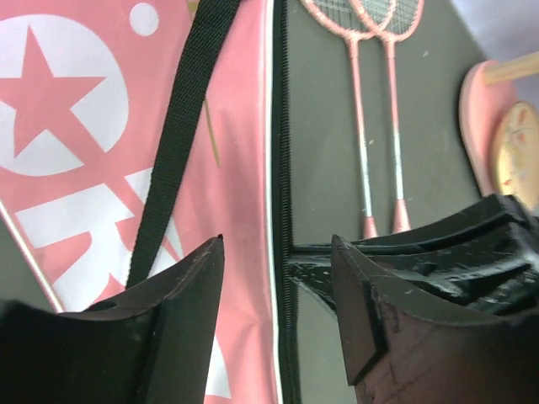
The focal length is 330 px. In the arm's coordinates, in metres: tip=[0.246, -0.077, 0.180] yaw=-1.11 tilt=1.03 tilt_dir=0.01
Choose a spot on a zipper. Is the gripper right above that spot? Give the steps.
Zipper: at (281, 212)
Going straight down, the gripper lands at: (210, 234)
Error right in the image ≈ 0.023 m
Error up in the image ≈ 0.014 m
Image right, in the arm's axes = (cos(yaw), sin(yaw)) = (cos(-1.11), sin(-1.11)) = (0.445, -0.896)
Image up, in the arm's axes = (-sin(yaw), cos(yaw)) = (0.896, 0.445)
Move = error right · image right + error up · image up = 0.023 · (0.445, -0.896) + 0.014 · (0.896, 0.445) = (0.023, -0.014) m
Goal = tip + move = (0.246, -0.077) + (0.023, -0.014) = (0.269, -0.091) m
Length of the move = √(0.023² + (-0.014)²) = 0.027 m
Lined up (within 0.02 m)? 0.027 ≥ 0.02, so no
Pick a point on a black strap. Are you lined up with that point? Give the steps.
Black strap: at (214, 17)
Going straight down, the gripper lands at: (210, 234)
Error right in the image ≈ -0.012 m
Error up in the image ≈ 0.119 m
Image right, in the arm's axes = (cos(yaw), sin(yaw)) = (cos(-1.11), sin(-1.11)) = (0.445, -0.896)
Image up, in the arm's axes = (-sin(yaw), cos(yaw)) = (0.896, 0.445)
Move = error right · image right + error up · image up = -0.012 · (0.445, -0.896) + 0.119 · (0.896, 0.445) = (0.101, 0.064) m
Goal = tip + move = (0.246, -0.077) + (0.101, 0.064) = (0.347, -0.013) m
Length of the move = √(0.101² + 0.064²) = 0.120 m
Lined up (within 0.02 m)? 0.120 ≥ 0.02, so no
